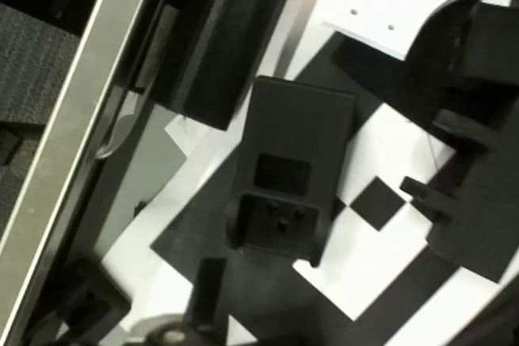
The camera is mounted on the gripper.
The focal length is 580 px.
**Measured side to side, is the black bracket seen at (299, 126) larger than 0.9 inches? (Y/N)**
Y

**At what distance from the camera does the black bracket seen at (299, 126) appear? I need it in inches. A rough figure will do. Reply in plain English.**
The z-distance from the camera to the black bracket seen at (299, 126) is 10 inches.

